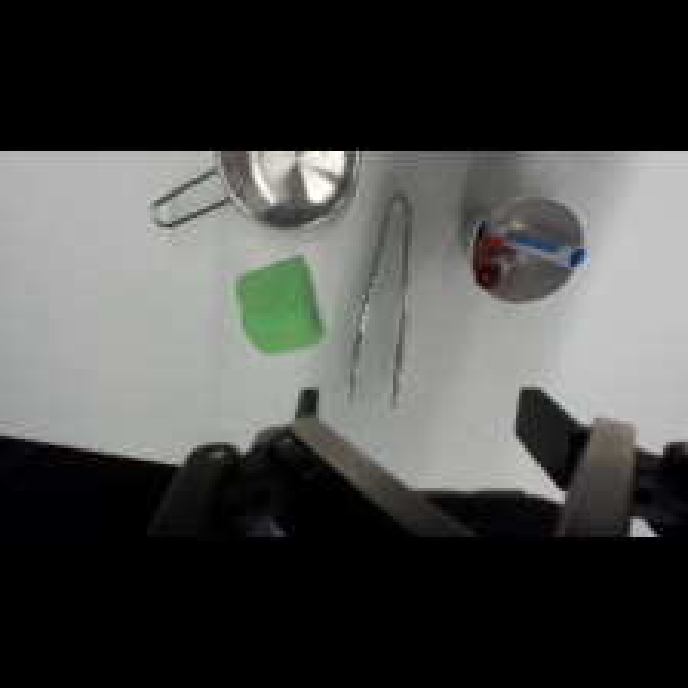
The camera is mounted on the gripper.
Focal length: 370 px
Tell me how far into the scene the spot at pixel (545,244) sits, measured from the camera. around 12.6 in
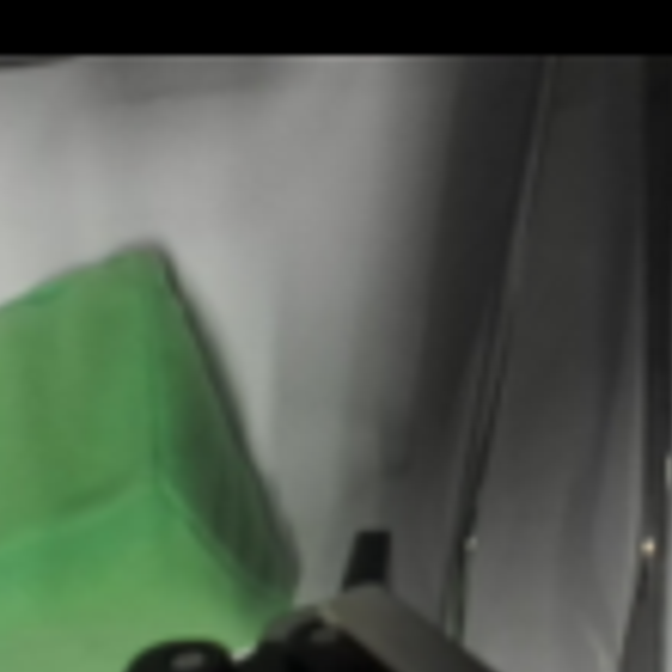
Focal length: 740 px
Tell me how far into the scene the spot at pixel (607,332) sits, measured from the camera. around 7.0 in
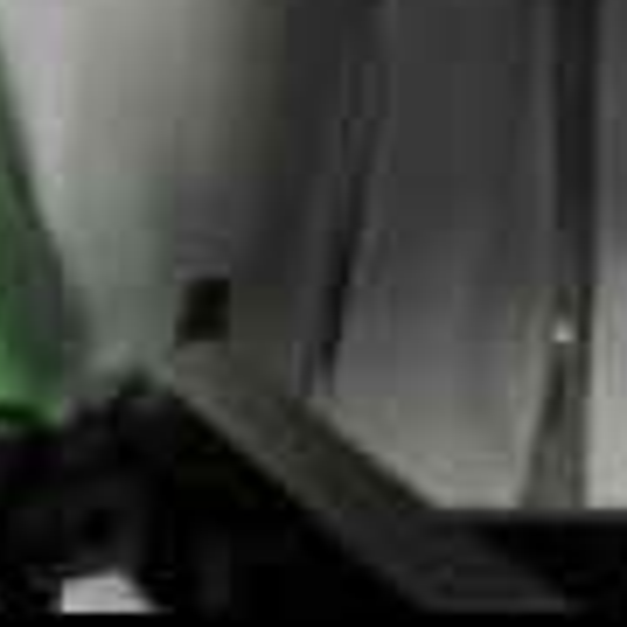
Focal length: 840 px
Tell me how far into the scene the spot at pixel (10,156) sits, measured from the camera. around 6.3 in
